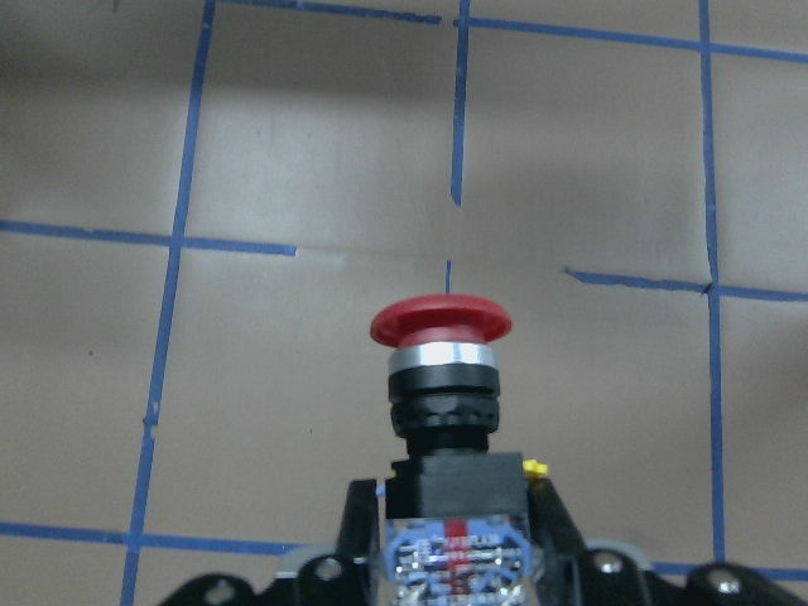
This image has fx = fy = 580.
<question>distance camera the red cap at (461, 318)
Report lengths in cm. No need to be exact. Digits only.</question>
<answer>17</answer>
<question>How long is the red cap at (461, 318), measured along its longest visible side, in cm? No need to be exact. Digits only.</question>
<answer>4</answer>
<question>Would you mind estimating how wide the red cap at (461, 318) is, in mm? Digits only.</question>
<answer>13</answer>
